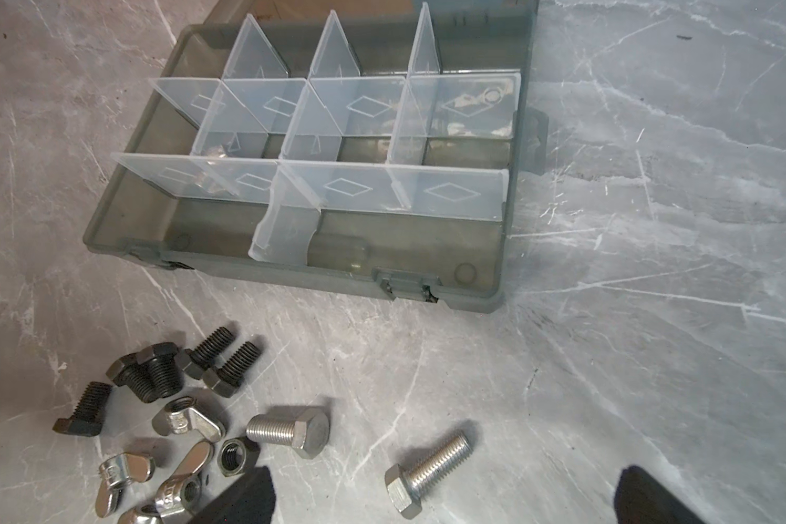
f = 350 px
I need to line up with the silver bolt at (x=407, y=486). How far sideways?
left by 18 millimetres

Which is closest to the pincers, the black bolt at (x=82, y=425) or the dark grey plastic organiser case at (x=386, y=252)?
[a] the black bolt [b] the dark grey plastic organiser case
[b] the dark grey plastic organiser case

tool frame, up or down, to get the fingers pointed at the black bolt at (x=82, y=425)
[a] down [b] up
[a] down

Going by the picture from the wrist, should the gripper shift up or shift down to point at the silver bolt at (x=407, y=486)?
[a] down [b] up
[a] down

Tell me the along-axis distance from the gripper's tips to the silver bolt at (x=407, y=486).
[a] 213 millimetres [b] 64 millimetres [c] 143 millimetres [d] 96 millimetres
[b] 64 millimetres

